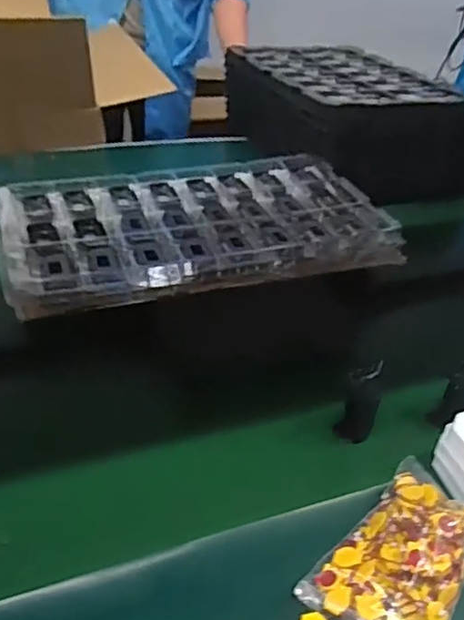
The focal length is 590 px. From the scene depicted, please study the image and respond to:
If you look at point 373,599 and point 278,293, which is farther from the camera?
point 278,293

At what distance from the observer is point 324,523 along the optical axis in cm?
48.1

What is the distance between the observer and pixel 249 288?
2.637 ft

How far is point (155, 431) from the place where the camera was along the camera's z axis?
76.0 cm

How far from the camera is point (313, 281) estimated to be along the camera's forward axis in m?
0.811

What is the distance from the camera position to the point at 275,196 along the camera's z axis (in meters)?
0.948

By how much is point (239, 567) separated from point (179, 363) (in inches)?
14.42

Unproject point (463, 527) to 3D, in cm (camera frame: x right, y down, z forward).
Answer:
(19.3, 17.9, 44.8)

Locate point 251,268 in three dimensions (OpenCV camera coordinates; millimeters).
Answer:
(28, -45, 782)

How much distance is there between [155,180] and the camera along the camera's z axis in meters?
0.984

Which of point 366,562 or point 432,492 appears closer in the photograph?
point 366,562

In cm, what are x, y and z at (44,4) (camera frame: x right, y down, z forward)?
(-44.0, -70.5, 170.8)

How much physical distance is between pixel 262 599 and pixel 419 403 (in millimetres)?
313

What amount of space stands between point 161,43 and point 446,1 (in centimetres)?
145.6

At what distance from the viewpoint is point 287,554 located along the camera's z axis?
457mm

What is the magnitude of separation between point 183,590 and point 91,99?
3.341 ft

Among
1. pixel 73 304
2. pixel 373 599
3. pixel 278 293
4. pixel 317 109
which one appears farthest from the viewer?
pixel 317 109

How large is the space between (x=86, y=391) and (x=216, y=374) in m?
0.168

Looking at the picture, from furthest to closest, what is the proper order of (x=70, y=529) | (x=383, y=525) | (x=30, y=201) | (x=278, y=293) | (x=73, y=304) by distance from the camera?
(x=30, y=201)
(x=278, y=293)
(x=73, y=304)
(x=70, y=529)
(x=383, y=525)

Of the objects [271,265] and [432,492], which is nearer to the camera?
[432,492]

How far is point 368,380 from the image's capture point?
22.67 inches

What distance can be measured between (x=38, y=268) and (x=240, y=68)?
832 mm

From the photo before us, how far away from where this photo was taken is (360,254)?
0.841 m
